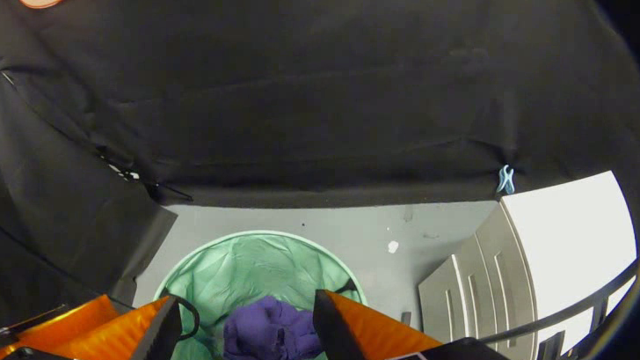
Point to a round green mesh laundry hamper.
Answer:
[245,265]

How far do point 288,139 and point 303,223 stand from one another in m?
0.342

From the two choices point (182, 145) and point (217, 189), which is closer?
point (182, 145)

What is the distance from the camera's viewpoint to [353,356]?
9.2 centimetres

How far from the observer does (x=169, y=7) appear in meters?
0.421

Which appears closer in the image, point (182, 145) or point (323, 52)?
point (323, 52)

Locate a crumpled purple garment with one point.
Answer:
[272, 335]

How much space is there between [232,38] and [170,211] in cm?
81.6

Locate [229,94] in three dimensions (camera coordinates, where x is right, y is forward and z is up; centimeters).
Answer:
(-21.7, 64.3, 24.4)

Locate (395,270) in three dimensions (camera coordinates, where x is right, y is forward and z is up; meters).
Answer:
(0.246, 0.811, -0.307)

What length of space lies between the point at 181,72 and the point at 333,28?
373 mm

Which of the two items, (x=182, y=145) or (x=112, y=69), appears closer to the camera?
(x=112, y=69)

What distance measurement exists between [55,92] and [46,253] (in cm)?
61.7

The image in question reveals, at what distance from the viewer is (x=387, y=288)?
772 mm

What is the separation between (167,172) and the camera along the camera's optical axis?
34.44 inches

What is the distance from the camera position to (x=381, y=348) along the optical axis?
95 millimetres

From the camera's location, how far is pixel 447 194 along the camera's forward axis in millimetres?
981

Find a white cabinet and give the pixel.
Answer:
[491, 282]

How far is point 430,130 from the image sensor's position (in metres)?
0.795

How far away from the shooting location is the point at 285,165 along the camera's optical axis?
2.896ft
